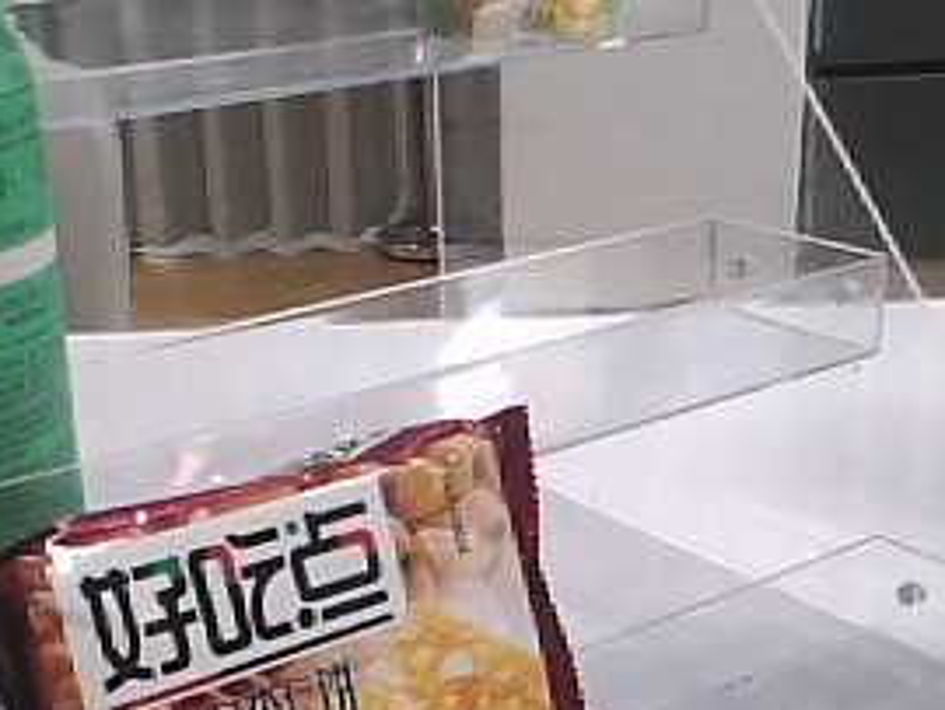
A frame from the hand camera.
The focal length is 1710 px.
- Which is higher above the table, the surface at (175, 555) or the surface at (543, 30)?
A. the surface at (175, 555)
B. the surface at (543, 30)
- B
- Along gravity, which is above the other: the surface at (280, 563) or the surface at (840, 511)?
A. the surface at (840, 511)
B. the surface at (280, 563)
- B
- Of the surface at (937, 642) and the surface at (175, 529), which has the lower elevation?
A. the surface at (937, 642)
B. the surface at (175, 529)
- A
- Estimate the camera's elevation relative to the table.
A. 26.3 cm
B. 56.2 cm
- A
